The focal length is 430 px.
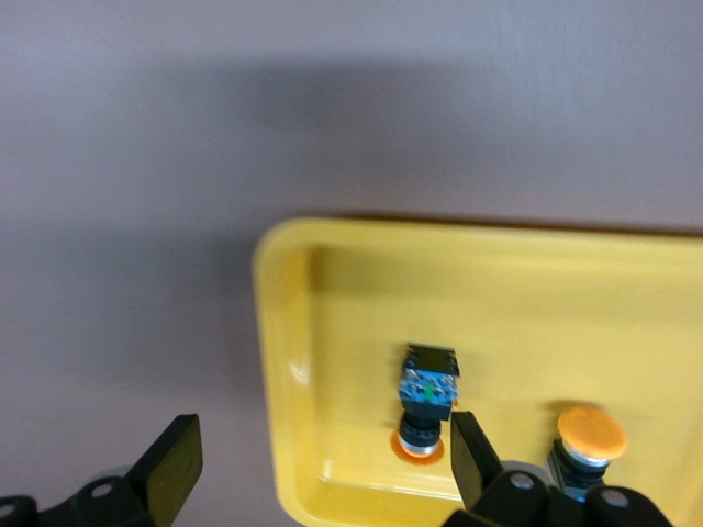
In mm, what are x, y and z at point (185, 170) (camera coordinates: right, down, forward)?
(-108, -60, 269)

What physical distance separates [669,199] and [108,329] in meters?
0.391

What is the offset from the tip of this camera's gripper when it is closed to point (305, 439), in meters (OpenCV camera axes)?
(-0.027, 0.077, 0.168)

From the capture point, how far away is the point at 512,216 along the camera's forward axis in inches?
9.82

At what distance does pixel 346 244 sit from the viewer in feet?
0.815

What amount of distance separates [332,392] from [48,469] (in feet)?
1.035

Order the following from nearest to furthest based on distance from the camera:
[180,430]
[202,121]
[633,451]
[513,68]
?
[180,430] → [513,68] → [202,121] → [633,451]

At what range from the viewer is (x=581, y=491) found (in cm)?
27.8

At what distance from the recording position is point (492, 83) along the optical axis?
22.3 cm

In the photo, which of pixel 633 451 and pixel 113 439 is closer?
pixel 633 451

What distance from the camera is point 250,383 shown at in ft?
1.089

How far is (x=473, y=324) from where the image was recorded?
0.931 ft

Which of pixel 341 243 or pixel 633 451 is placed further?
pixel 633 451

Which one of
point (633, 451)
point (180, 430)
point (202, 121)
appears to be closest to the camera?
point (180, 430)

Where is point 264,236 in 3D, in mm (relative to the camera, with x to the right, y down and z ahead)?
(-59, -19, 280)

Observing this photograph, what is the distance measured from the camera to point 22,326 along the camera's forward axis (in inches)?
13.57

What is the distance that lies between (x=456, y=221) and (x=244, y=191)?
0.437 ft

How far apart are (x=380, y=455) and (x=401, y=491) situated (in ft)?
0.136

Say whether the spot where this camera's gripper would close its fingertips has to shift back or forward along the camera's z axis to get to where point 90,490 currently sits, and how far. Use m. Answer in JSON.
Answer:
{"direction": "back", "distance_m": 0.062}

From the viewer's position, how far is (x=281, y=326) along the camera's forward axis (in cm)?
27.6

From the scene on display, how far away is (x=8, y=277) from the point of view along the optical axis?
32.6 centimetres

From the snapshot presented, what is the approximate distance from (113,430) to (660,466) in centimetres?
44.4

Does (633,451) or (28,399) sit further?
(28,399)

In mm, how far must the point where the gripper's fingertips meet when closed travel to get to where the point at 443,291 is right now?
140

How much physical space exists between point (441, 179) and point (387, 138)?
0.128 feet

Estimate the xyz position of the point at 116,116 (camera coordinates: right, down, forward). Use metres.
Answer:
(-0.147, -0.092, 0.262)

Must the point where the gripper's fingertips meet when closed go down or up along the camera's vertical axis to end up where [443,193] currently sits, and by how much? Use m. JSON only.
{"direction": "up", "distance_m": 0.102}
